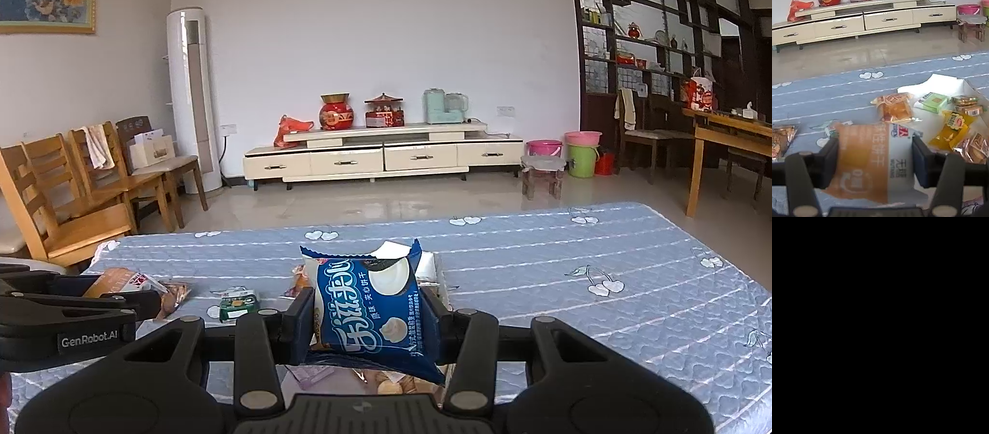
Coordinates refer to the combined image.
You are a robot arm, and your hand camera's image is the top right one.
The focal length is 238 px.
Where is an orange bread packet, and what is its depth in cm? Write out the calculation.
Pixel: (895, 108)
Endpoints: (877, 110), (910, 105)
Apparent span = sqrt((910 - 877)^2 + (110 - 105)^2) = 33 px
Real span ≈ 6.2 cm
Depth = focal length * real span / apparent span = 238 * 6.2 / 33 = 44.7 cm
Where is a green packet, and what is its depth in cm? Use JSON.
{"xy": [933, 102], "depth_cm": 46.2}
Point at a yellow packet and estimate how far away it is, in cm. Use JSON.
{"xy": [950, 130], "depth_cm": 34.9}
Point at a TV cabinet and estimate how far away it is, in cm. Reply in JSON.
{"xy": [865, 21], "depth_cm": 247.7}
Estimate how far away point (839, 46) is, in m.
2.503
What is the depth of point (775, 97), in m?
0.588
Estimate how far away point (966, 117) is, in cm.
39.0
